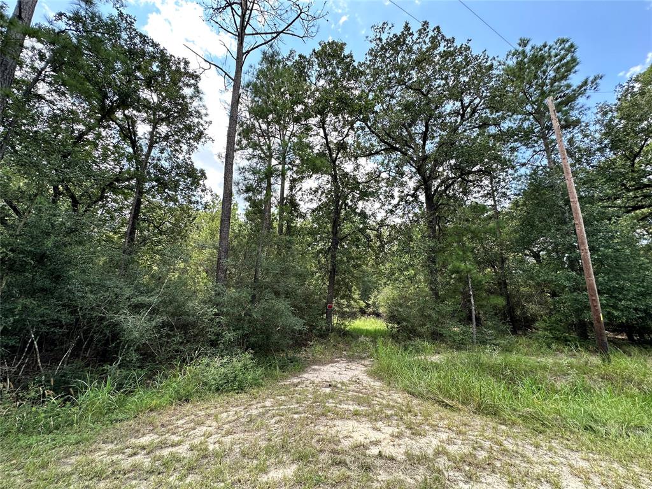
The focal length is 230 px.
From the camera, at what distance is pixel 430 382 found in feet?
14.3

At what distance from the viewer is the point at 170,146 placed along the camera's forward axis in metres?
9.75

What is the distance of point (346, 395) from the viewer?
13.2ft

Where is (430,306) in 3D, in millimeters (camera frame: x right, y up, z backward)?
(3989, -2364, -8914)

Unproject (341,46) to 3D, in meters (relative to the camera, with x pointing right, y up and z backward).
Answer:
(0.63, 8.04, -9.52)

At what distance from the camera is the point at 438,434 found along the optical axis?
2699 millimetres

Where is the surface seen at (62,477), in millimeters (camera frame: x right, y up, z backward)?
(-2184, -1926, -1937)

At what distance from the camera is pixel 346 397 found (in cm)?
393

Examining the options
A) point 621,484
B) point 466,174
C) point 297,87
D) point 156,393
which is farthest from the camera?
point 466,174

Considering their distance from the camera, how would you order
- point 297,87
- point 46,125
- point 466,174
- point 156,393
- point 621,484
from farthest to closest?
point 466,174 → point 297,87 → point 46,125 → point 156,393 → point 621,484

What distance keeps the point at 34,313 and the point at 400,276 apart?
10283 millimetres

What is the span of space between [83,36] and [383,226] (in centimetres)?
1127

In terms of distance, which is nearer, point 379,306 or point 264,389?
point 264,389

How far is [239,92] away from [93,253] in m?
5.65

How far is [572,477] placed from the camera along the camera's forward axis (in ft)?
6.58

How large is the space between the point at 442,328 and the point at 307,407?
23.0 ft

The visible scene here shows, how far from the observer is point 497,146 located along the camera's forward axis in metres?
10.2

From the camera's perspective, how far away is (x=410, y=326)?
9.20 metres

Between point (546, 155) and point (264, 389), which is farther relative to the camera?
point (546, 155)

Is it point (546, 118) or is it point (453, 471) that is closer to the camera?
point (453, 471)

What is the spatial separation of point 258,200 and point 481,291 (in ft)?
29.9

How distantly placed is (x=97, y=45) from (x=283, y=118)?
5.03 meters

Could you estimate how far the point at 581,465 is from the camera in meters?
2.18
